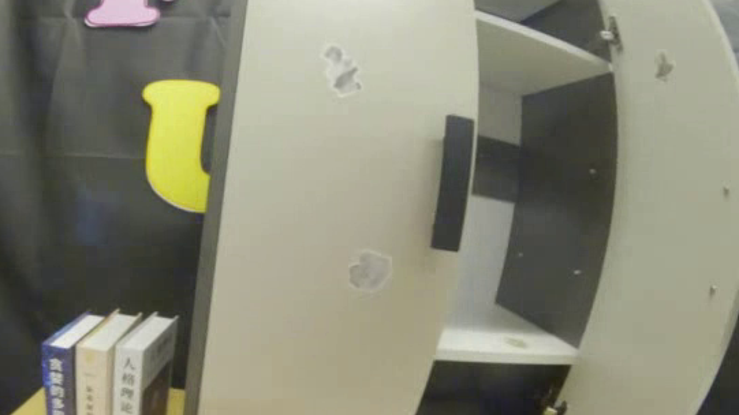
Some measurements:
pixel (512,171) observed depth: 32.0 inches.
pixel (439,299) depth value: 19.1 inches.
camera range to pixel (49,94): 30.3 inches.
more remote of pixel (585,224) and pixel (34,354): Pixel (34,354).
